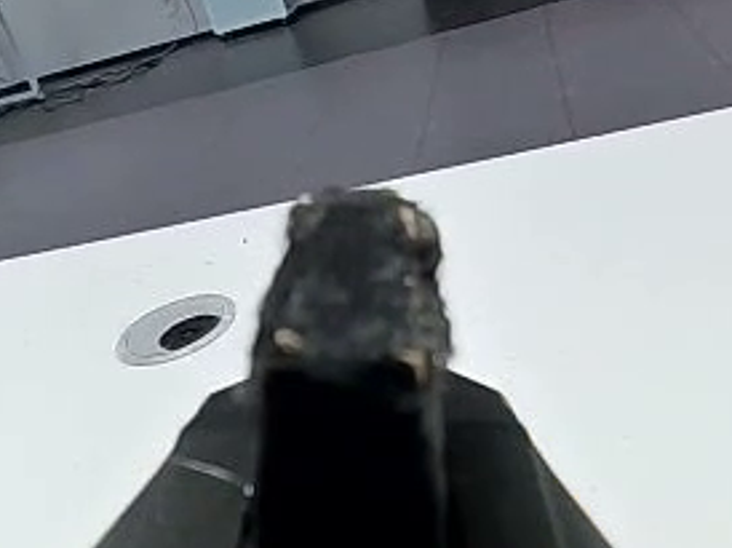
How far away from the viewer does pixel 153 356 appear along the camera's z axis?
13.74 inches

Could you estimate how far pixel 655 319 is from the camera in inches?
10.90

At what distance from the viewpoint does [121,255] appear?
18.30 inches

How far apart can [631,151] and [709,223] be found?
0.090 metres

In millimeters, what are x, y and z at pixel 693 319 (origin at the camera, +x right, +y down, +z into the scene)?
(110, 16, 271)

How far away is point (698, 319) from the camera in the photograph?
27.1 centimetres

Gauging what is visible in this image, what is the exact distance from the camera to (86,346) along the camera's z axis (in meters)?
0.375

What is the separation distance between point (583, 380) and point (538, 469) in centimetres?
19.1

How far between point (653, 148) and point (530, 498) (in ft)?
1.191

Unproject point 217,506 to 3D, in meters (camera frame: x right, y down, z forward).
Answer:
(-0.013, 0.021, 0.071)

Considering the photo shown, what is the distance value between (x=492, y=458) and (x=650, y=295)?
9.20 inches

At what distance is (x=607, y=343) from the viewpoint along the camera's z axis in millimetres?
272

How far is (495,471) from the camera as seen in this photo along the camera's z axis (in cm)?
7.2

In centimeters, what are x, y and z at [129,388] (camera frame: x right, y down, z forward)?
(-9.7, 4.7, 33.0)

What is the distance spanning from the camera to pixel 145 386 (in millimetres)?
329

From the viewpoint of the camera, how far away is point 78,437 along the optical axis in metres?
0.309
